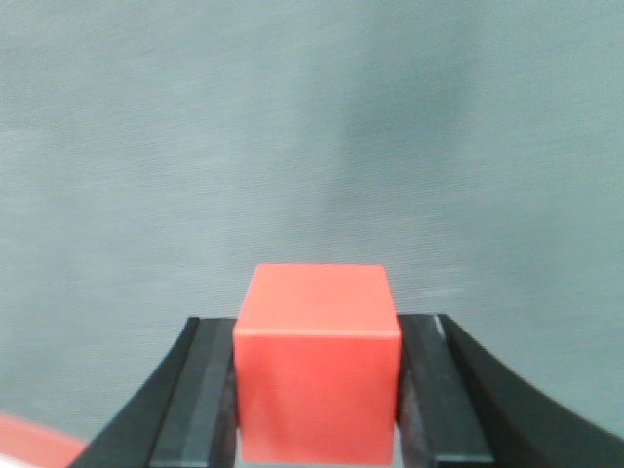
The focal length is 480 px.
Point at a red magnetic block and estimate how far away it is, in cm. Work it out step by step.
Position in the image: (317, 331)
Endpoints: (235, 362), (398, 365)
Size in pixels = sqrt((398 - 235)^2 + (365 - 362)^2) = 163 px
Real size ≈ 3.2 cm
Distance from the camera = focal length * real size / size in pixels = 480 * 3.2 / 163 = 9.4 cm
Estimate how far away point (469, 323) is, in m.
0.26
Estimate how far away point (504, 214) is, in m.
0.26
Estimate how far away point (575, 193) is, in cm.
25.2
